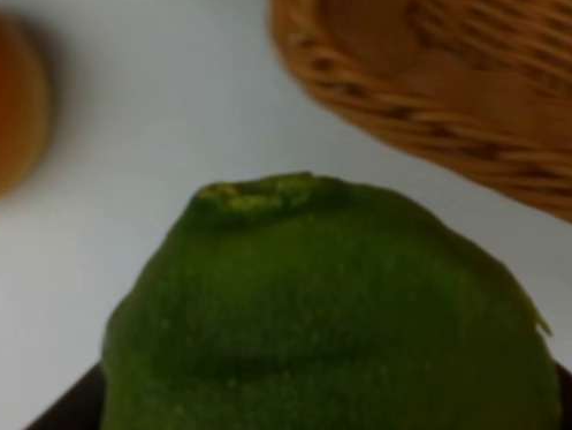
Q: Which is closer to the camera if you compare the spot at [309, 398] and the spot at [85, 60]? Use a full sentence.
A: For the spot at [309, 398] versus the spot at [85, 60], closer to the camera is the spot at [309, 398].
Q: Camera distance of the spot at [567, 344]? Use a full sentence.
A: The spot at [567, 344] is at a depth of 246 mm.
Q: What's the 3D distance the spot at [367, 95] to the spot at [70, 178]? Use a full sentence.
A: The distance separating the spot at [367, 95] and the spot at [70, 178] is roughly 128 mm.
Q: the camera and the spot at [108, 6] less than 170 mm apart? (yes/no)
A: No
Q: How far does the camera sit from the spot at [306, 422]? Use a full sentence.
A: Along the camera's viewing axis, the spot at [306, 422] is 74 mm out.
